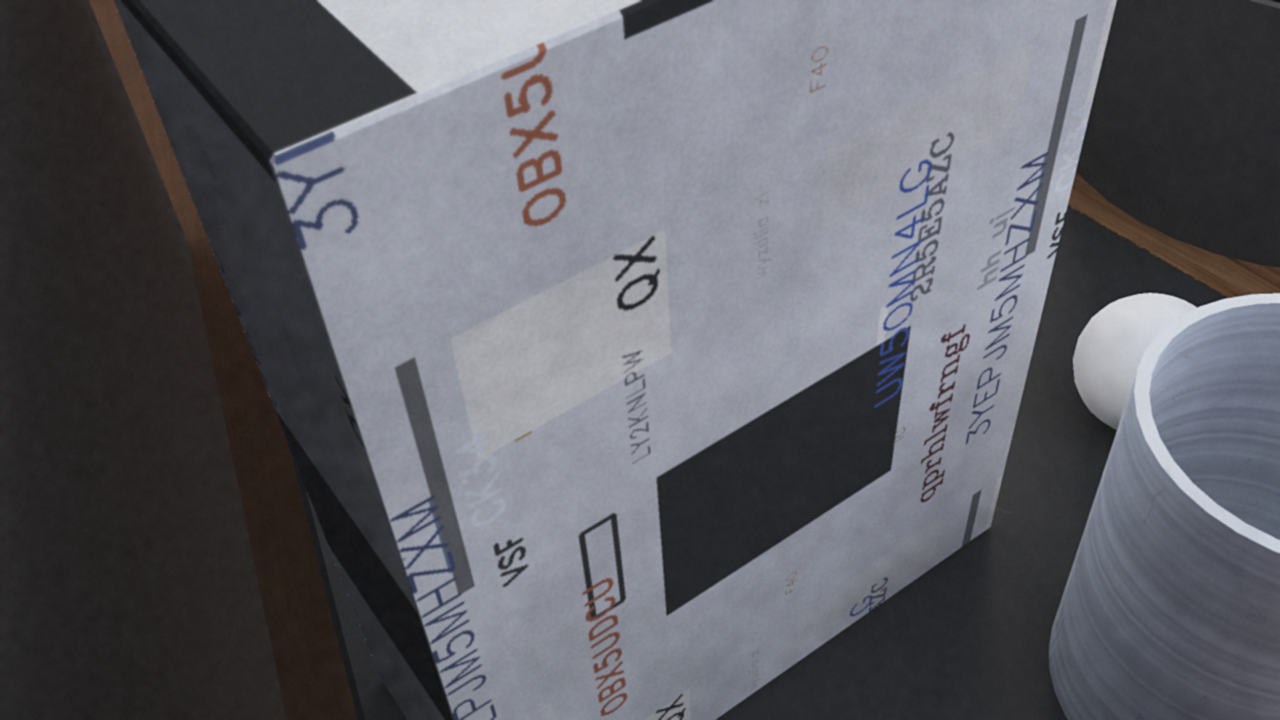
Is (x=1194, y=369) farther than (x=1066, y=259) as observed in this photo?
No

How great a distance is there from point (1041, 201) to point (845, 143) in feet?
0.242

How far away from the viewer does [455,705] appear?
0.250 meters

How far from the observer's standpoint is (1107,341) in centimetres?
36.7

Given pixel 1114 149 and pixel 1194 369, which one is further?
pixel 1114 149

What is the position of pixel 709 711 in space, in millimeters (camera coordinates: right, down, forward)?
(18, 90, 324)

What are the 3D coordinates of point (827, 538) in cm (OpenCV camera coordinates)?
(4.5, 4.3, 30.6)

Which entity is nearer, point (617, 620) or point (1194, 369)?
point (617, 620)

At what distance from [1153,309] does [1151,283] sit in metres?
0.074

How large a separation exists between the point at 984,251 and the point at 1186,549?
7.3 centimetres

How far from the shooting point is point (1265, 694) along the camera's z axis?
26.5 centimetres

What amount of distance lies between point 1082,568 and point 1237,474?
55 millimetres

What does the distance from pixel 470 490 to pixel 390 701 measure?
0.148m

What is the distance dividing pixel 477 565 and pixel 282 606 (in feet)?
3.412

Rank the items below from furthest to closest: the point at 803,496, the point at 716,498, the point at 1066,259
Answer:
the point at 1066,259, the point at 803,496, the point at 716,498

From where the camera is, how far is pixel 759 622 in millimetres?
311

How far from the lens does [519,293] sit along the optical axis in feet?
0.632

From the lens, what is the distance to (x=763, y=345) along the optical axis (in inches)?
9.47

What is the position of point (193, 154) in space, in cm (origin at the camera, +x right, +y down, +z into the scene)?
(-7.0, -3.2, 20.0)

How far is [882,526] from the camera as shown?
1.053 ft

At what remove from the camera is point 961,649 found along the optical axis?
34.0 centimetres

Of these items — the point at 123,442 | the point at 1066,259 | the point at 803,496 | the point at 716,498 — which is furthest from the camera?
the point at 123,442

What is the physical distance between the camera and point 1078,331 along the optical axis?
419 millimetres
